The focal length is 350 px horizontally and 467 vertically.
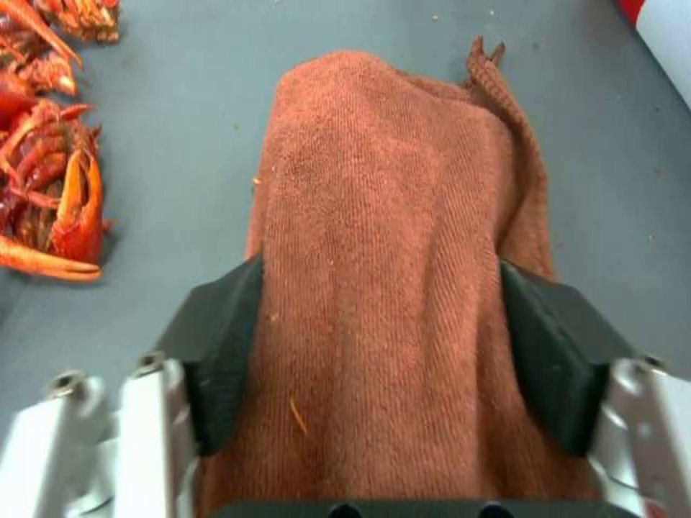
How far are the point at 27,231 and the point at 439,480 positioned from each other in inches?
5.98

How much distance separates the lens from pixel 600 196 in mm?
153

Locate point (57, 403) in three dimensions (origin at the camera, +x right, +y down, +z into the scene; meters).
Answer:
(-0.053, 0.020, 0.064)

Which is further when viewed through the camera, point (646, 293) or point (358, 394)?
point (646, 293)

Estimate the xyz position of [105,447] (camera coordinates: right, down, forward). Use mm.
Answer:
(-49, 28, 70)

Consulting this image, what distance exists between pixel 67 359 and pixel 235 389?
0.251 feet

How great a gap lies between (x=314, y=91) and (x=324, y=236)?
0.058 meters

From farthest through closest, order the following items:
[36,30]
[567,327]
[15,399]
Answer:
1. [36,30]
2. [15,399]
3. [567,327]

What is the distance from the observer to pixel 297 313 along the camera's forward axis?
104mm

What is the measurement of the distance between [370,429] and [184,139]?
14.3 centimetres

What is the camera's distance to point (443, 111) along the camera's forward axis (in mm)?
147

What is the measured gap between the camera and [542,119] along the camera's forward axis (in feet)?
0.583

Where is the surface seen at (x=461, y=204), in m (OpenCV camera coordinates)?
(0.041, -0.015, 0.125)

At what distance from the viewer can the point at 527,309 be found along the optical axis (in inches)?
3.74

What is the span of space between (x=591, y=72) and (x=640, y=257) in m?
0.100

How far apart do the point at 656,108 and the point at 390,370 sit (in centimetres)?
18.8

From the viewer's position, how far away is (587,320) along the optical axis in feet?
0.279

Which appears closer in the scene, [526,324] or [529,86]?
[526,324]

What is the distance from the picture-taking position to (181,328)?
84mm

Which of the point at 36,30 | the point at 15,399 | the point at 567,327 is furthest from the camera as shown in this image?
the point at 36,30

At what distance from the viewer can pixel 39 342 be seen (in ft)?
0.407

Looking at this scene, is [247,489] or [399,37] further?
[399,37]

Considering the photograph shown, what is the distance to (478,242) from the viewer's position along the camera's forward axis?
0.388ft
